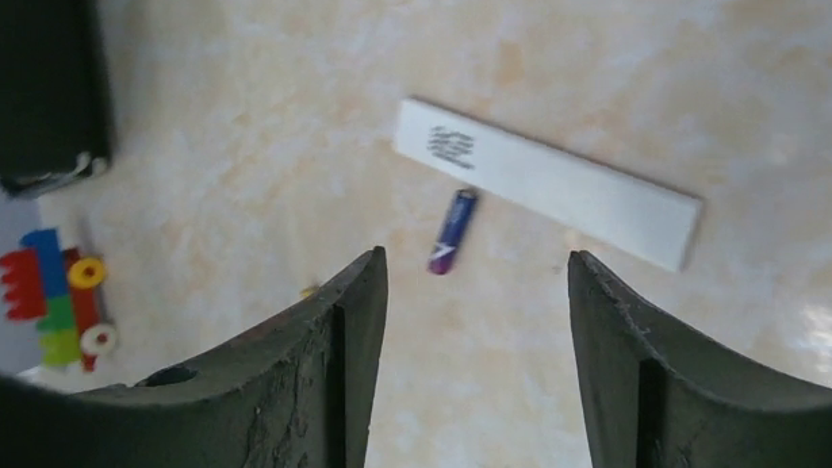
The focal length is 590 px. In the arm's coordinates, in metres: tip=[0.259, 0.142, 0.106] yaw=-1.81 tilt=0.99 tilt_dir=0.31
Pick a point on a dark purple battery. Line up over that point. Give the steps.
Dark purple battery: pixel (461, 207)
Going straight down, the gripper lands at: (637, 221)
Error right in the image ≈ -0.081 m
Error up in the image ≈ 0.000 m
Image right, in the arm's axes = (cos(yaw), sin(yaw)) = (cos(-1.81), sin(-1.81)) = (-0.237, -0.972)
Image up, in the arm's axes = (-sin(yaw), cos(yaw)) = (0.972, -0.237)
Move = error right · image right + error up · image up = -0.081 · (-0.237, -0.972) + 0.000 · (0.972, -0.237) = (0.019, 0.079) m
New position = tip + move = (0.259, 0.142) + (0.019, 0.079) = (0.278, 0.221) m
Length of the move = √(0.019² + 0.079²) = 0.081 m
Already lined up (within 0.02 m)? 0.081 ≥ 0.02, so no
